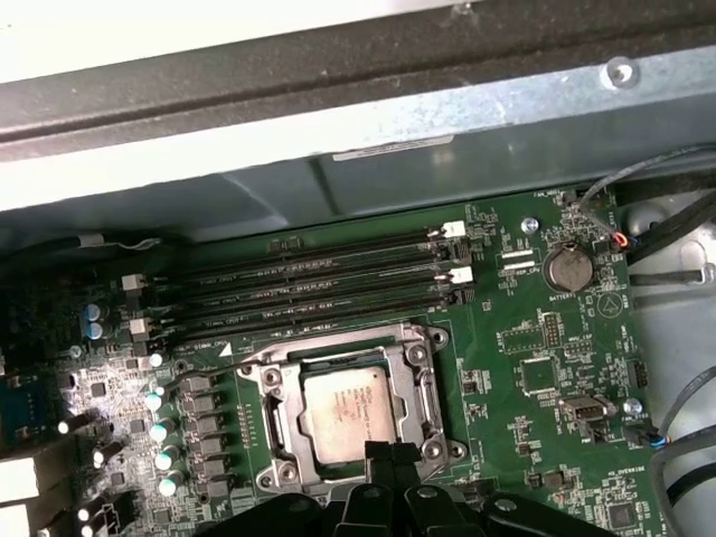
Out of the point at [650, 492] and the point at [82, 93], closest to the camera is the point at [82, 93].
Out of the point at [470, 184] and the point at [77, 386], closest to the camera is the point at [470, 184].
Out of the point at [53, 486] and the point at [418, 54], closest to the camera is the point at [418, 54].
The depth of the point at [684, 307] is 227 millimetres.
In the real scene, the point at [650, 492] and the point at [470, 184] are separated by 176 millimetres, point to point.
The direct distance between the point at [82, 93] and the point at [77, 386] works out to 199 millimetres.
